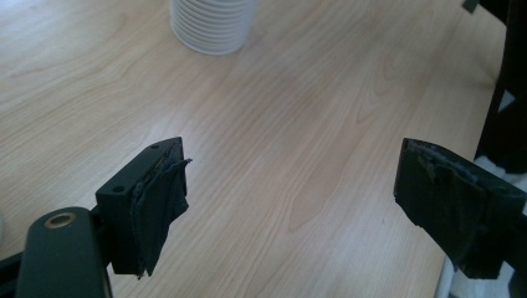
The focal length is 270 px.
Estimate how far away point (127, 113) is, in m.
0.202
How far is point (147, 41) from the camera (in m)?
0.231
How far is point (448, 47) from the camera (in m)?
0.354
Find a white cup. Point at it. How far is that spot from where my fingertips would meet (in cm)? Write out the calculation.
Where the fingertips would meet: at (287, 154), depth ≈ 11.2 cm
White cup: at (211, 22), depth ≈ 21.1 cm
Ahead = object depth − fingertip depth = 21.1 − 11.2 = 9.9 cm
Right of the fingertips ≈ -5.0 cm
Down from the fingertips ≈ -10.1 cm
Total distance = √(ahead² + right² + down²) = √(9.9² + (-5.0)² + (-10.1)²) = 15.0 cm
